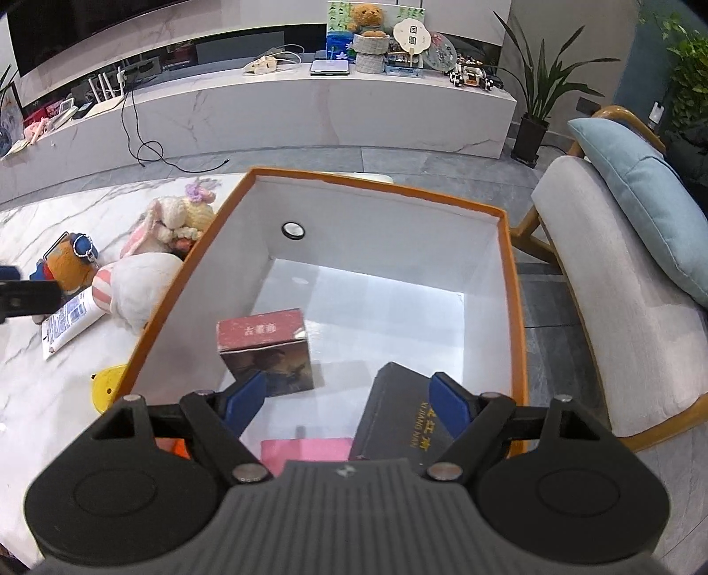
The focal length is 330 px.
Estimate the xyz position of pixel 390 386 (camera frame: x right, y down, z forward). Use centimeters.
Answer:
(2.9, 6.1, 22.1)

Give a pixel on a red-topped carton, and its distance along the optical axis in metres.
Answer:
(266, 350), 0.194 metres

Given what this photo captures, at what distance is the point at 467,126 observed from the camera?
1.16 meters

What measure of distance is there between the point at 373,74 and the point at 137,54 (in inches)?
43.10

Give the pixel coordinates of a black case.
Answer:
(398,420)

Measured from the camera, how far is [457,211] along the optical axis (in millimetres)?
248

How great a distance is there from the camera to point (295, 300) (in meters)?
0.32

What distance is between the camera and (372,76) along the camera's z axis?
104.4cm

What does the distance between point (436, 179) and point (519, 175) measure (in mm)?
426

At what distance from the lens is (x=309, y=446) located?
0.22 meters

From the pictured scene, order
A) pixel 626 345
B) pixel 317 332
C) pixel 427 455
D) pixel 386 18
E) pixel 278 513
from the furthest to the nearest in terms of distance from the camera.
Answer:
pixel 386 18, pixel 626 345, pixel 317 332, pixel 427 455, pixel 278 513

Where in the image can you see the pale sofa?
(620,310)

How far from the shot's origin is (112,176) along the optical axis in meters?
1.17

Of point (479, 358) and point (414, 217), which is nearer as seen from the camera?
point (479, 358)

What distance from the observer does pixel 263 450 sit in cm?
21.8

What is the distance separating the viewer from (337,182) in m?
0.25

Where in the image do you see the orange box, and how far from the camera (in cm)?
(509, 283), 20.4 cm

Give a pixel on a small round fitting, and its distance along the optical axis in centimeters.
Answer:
[293, 230], 30.7 centimeters

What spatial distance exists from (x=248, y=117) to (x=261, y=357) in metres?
1.22

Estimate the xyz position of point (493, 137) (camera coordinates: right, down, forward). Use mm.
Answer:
(612, -679, 1193)

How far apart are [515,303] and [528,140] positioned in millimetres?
1427

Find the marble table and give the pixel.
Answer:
[36, 398]

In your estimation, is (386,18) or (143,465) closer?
(143,465)
